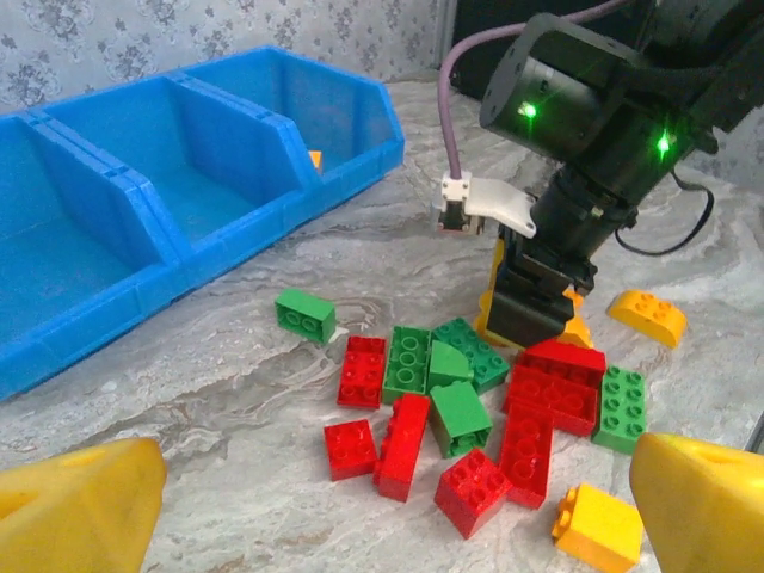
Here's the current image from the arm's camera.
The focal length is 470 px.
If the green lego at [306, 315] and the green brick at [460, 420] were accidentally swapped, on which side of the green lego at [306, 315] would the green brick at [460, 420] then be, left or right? left
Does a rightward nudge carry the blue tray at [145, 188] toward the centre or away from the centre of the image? toward the centre
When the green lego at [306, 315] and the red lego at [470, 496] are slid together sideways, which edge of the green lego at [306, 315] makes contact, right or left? right
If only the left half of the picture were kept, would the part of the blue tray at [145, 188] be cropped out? no
